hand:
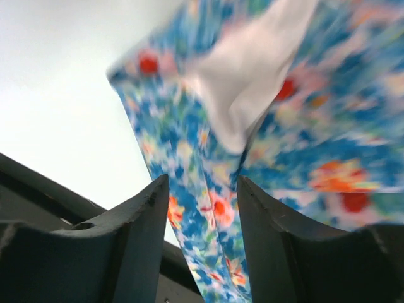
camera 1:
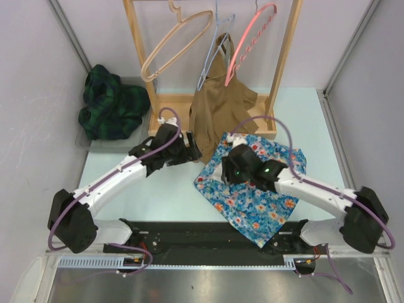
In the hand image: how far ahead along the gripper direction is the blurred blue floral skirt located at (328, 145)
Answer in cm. 3.8 cm
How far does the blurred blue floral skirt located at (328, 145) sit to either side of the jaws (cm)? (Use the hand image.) Right by 9.3 cm
